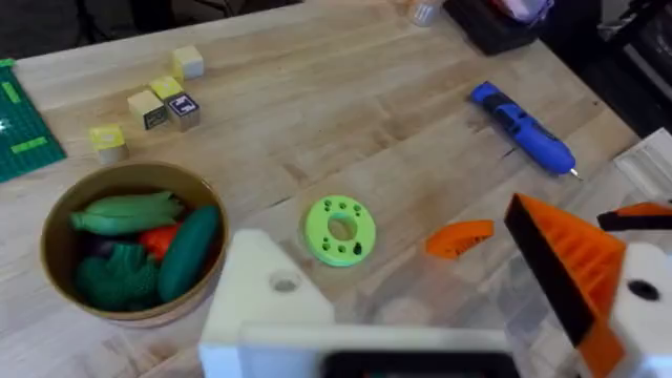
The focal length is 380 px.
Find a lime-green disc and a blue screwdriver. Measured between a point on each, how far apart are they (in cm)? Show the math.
Lime-green disc: pixel (339, 225), depth ≈ 47.6 cm
Blue screwdriver: pixel (544, 147), depth ≈ 62.3 cm
Difference across the image ≈ 35.5 cm
Depth difference = 62.3 − 47.6 = 14.7 cm
Straight-line distance = √(difference across the image² + depth difference²) = √(35.5² + 14.7²) = 38.4 cm
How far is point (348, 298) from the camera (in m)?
0.437
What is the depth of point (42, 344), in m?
0.335
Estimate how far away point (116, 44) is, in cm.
51.8
